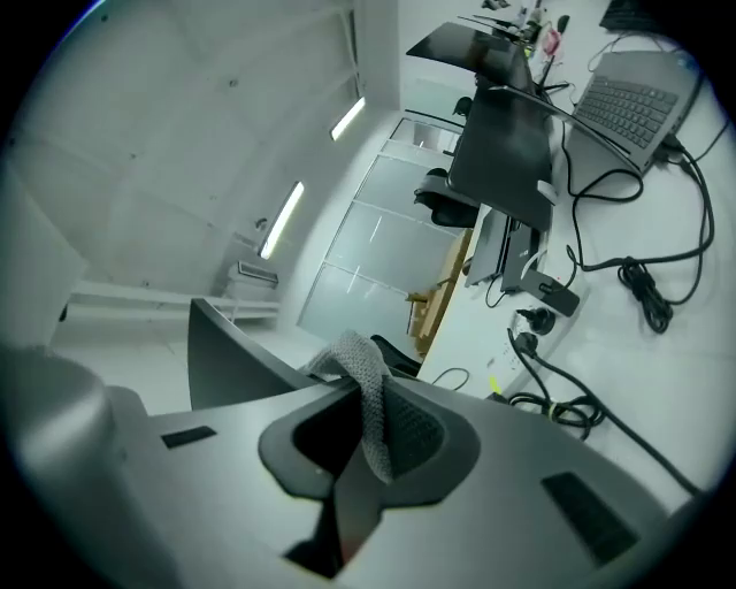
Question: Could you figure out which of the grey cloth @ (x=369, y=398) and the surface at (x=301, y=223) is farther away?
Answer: surface at (x=301, y=223)

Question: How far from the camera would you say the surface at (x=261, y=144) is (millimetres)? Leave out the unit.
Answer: 1919

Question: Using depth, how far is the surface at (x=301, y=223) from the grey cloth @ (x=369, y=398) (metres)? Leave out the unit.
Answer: 3.462

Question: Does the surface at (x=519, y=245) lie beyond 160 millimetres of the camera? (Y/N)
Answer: Y

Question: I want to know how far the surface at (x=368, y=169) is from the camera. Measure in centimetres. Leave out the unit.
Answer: 292.3

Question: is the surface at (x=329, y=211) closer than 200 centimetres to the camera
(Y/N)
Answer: N

